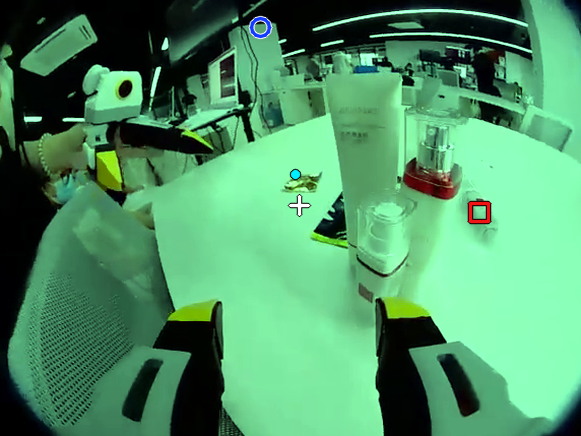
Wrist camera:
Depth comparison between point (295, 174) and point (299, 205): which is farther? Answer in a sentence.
Point (295, 174) is farther.
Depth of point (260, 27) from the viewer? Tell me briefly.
About 3.407 m from the camera.
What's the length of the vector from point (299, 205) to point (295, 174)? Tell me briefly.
Roughly 0.120 m.
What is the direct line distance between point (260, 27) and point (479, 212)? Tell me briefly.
Looks like 5.424 m.
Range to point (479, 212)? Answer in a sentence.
It's about 0.198 m away.
